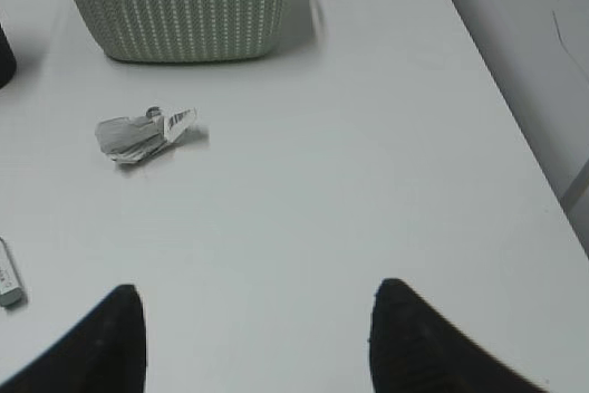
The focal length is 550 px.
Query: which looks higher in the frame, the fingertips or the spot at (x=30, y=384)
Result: the fingertips
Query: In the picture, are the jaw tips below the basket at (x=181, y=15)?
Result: yes
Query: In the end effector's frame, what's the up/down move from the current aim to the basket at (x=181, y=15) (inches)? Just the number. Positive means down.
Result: -1.4
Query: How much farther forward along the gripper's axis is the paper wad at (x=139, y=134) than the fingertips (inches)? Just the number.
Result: 12.3
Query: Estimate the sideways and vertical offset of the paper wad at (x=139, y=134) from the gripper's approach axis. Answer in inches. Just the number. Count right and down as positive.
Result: -3.4, 1.8
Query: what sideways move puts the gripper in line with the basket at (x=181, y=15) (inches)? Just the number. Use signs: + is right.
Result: -2.2
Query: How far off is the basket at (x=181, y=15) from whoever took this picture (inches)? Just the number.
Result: 17.5
